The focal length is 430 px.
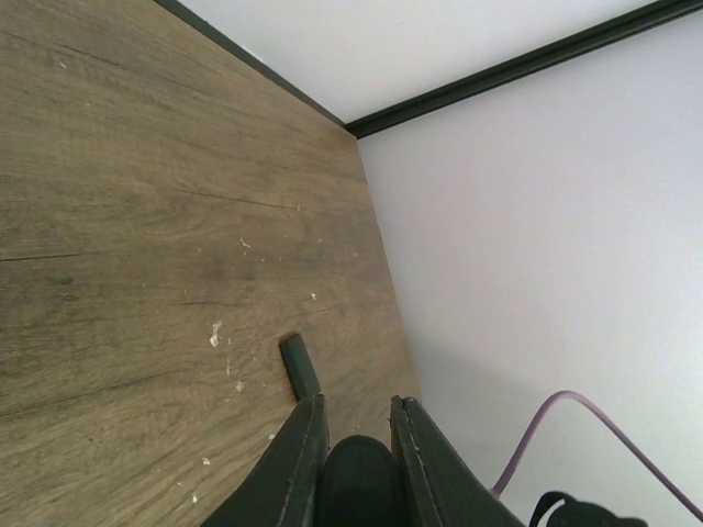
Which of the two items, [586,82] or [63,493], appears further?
[586,82]

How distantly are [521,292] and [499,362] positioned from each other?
0.439 ft

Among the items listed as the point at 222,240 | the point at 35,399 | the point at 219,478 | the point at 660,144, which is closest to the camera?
the point at 35,399

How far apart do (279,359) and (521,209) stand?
0.545 m

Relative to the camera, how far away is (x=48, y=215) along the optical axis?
0.231m

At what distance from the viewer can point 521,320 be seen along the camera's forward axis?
76.3 cm

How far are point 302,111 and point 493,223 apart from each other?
1.285ft

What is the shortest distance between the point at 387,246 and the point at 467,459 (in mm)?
429

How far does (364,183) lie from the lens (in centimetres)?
78.3

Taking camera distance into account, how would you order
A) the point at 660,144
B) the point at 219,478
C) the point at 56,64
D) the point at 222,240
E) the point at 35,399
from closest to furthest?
the point at 35,399
the point at 56,64
the point at 219,478
the point at 222,240
the point at 660,144

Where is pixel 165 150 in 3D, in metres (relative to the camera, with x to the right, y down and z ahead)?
(-0.146, -0.089, 0.327)

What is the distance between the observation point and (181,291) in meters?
0.308

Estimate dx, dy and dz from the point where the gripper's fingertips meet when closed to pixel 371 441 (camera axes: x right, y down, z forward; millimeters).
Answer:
(2, -5, -22)

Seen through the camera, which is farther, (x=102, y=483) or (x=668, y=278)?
(x=668, y=278)

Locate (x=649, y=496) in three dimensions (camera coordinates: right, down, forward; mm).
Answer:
(488, 382, 708)

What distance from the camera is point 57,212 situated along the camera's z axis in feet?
0.775

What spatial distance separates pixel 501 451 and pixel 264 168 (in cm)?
66.0

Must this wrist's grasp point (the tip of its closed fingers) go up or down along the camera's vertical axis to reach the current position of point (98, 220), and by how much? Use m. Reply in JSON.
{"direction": "up", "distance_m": 0.063}

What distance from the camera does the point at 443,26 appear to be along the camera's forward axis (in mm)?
587

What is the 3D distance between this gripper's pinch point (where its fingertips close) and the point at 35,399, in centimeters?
18.9

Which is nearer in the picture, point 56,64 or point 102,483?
point 102,483

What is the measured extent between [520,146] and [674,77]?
9.76 inches

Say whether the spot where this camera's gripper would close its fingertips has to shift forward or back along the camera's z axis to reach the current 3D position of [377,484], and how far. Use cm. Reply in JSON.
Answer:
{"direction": "back", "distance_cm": 3.6}

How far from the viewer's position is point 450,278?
0.801 m

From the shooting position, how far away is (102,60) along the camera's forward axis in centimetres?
29.2

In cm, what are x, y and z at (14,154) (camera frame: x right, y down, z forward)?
(-17.9, -5.9, 22.3)

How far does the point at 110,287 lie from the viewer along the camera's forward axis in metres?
0.255
